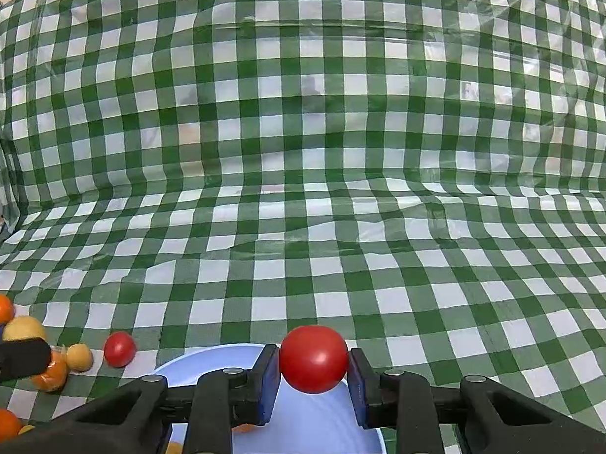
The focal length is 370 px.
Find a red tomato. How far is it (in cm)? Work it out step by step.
Pixel: (313, 353)
Edges: (313, 325), (313, 393)
Size in pixels = 393 - 325 = 68 px
Actual size ≈ 2.6 cm
Depth = focal length × actual size / size in pixels = 370 × 2.6 / 68 = 14.1 cm
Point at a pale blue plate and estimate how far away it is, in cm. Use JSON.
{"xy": [307, 424], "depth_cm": 26.0}
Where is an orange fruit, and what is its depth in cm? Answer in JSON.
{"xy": [1, 315], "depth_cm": 30.7}
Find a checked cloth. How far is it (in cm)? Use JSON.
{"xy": [411, 146], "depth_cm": 54.1}
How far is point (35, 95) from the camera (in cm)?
41.9
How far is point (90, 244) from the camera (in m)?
0.439
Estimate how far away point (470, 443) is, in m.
0.073
